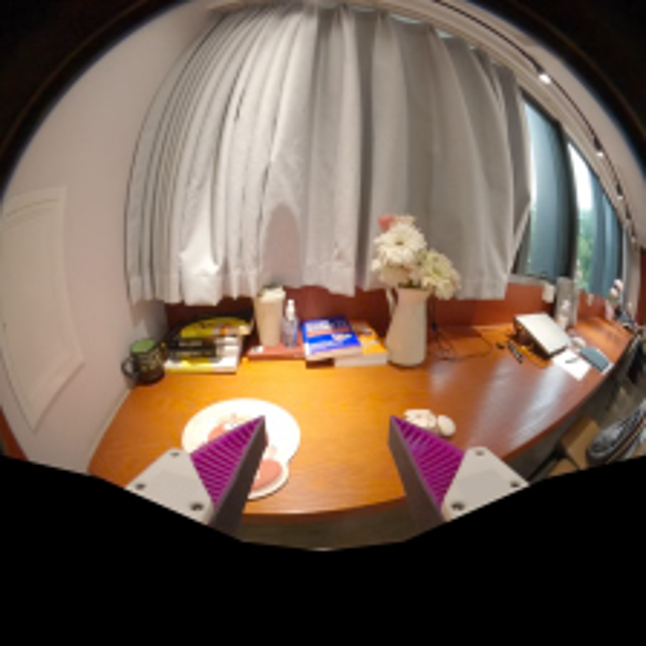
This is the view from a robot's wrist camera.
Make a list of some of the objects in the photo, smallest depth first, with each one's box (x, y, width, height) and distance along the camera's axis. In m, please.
white computer mouse: [438, 415, 18, 23]; 0.412 m
white plate: [182, 398, 118, 66]; 0.421 m
dark green mug: [121, 337, 43, 47]; 0.506 m
yellow book: [164, 355, 75, 20]; 0.609 m
white flower vase: [386, 288, 44, 78]; 0.648 m
beige cup: [254, 288, 32, 58]; 0.659 m
yellow book: [179, 317, 75, 20]; 0.662 m
yellow book: [335, 320, 54, 46]; 0.665 m
clear plastic bottle: [283, 300, 14, 46]; 0.679 m
blue book: [303, 317, 60, 43]; 0.717 m

